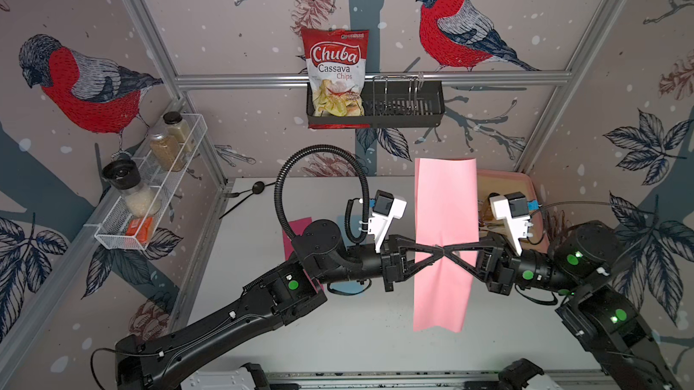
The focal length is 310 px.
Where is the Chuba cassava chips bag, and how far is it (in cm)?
(335, 60), 83.2 cm
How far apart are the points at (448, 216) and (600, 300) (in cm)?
23.7
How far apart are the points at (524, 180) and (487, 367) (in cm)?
73.3
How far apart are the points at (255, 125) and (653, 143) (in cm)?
111.0
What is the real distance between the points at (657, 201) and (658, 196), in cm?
1.2
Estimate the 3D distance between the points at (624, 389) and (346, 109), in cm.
79.9
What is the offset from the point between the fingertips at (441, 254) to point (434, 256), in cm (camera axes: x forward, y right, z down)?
-0.1, -1.2, 0.3
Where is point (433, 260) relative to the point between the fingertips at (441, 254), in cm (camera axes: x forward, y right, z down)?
0.2, -1.2, 1.0
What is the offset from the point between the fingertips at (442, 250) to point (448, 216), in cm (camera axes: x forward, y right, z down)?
-2.8, 0.2, -5.7
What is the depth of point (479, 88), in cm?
102.3
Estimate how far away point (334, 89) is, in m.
0.857
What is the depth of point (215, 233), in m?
1.086
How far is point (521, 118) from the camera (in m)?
1.114
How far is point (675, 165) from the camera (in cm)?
66.3
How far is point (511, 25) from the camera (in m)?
0.865
